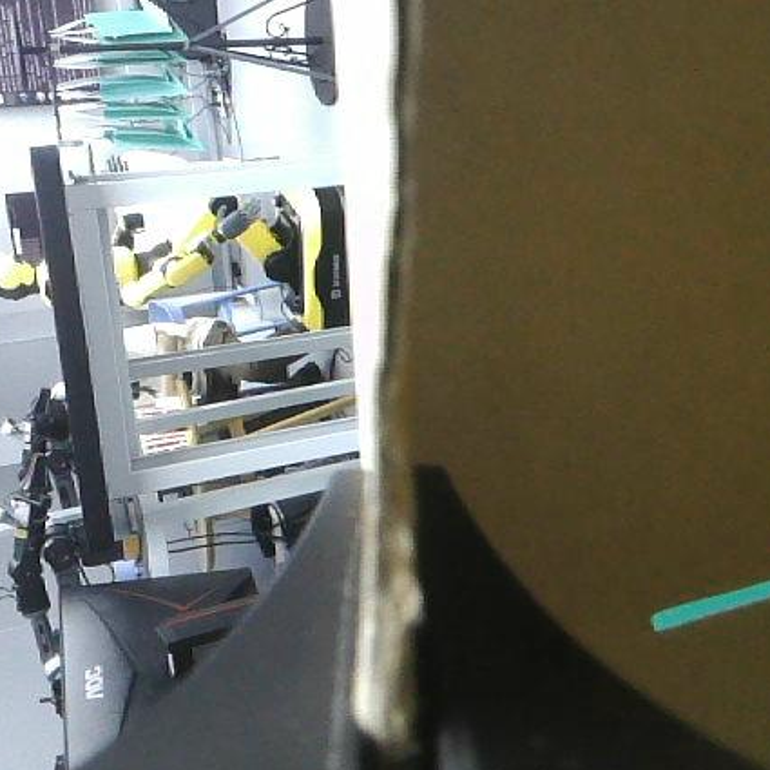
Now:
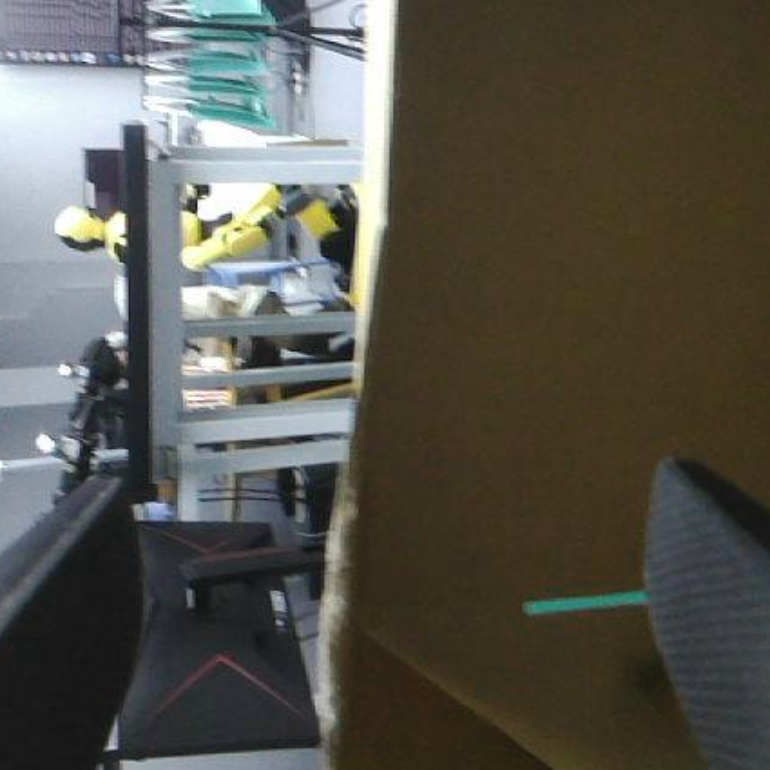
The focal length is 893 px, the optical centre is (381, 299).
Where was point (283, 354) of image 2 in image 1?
[241, 385]
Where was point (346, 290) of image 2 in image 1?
[300, 311]
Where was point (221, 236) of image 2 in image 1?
[160, 268]
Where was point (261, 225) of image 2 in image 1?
[200, 251]
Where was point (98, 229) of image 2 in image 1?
[27, 274]
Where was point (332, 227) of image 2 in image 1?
[275, 247]
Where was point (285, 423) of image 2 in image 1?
[253, 457]
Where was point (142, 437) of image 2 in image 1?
[98, 491]
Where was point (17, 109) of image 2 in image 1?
out of view
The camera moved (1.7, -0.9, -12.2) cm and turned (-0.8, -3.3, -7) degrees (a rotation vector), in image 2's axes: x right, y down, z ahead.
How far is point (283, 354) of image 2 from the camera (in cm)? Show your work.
Match in image 1: (241, 385)
Lens distortion: small
Corrected for the turn = (241, 385) rotated by (0.8, 3.3, 7) degrees = (285, 357)
Disparity in y = 357 - 354 = 3 px, too small to triangulate
Depth by eye ≈ 286.3 cm
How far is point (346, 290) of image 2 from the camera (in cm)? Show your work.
Match in image 1: (300, 311)
Lens distortion: small
Corrected for the turn = (300, 311) rotated by (0.8, 3.3, 7) degrees = (351, 292)
Disparity in x = 351 - 346 = 5 px, too small to triangulate
Depth by eye ≈ 307.0 cm
